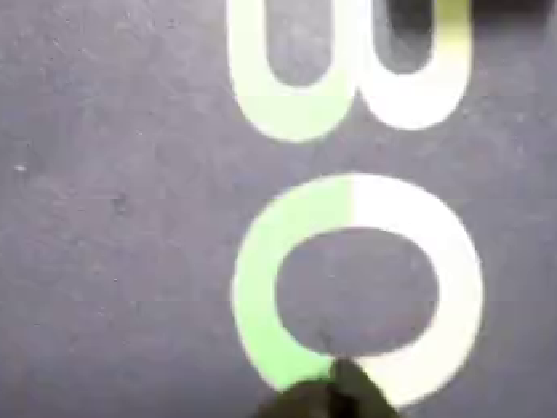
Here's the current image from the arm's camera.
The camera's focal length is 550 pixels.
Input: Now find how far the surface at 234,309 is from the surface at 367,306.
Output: Somewhere around 0.020 metres.
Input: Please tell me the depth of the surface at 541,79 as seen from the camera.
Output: I'd estimate 0.081 metres.
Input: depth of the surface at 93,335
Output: 0.083 metres, roughly.
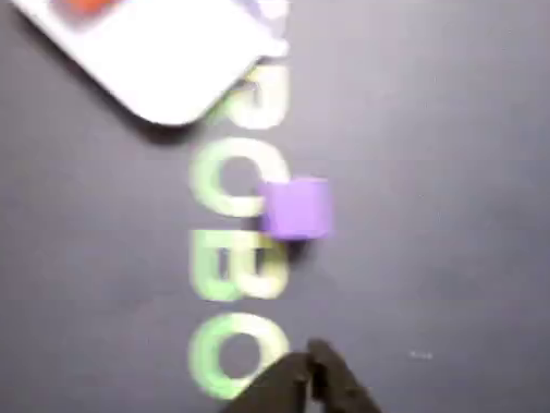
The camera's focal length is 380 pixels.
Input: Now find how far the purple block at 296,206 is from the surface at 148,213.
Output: Somewhere around 0.062 metres.
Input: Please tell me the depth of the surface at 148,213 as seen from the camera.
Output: I'd estimate 0.155 metres.
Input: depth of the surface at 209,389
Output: 0.165 metres, roughly.
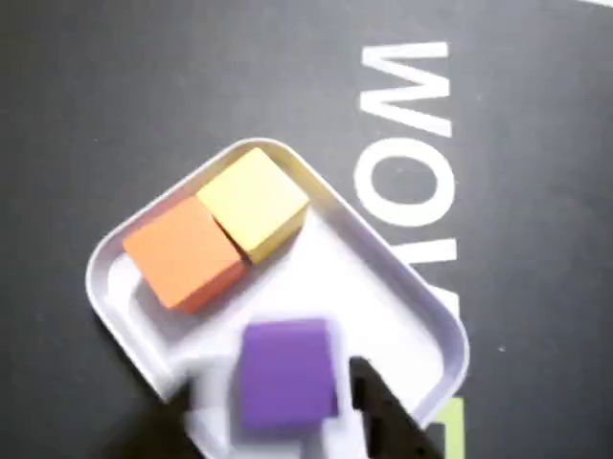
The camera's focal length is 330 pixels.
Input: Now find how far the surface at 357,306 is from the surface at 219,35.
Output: Somewhere around 0.115 metres.
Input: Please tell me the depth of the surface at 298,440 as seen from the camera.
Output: I'd estimate 0.098 metres.
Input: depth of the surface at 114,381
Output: 0.104 metres, roughly.
